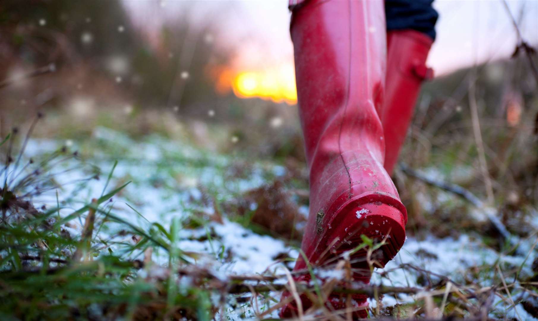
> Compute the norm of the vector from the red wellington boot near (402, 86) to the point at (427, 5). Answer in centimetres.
15.1
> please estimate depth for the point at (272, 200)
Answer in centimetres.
92.3
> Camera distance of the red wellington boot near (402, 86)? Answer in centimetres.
82.1
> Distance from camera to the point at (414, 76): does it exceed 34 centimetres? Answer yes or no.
yes
